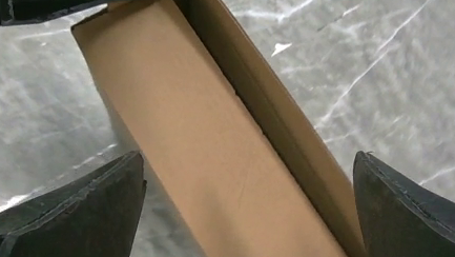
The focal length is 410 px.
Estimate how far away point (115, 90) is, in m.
0.224
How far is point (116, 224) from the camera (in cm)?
11.9
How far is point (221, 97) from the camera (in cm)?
23.1
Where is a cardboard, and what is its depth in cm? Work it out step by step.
Position in the image: (252, 181)
Endpoints: (175, 206), (307, 121)
Apparent size = √((307 − 175)² + (206 − 121)²) = 157 px
True size ≈ 8.1 cm
Depth = focal length × true size / apparent size = 410 × 8.1 / 157 = 21.2 cm
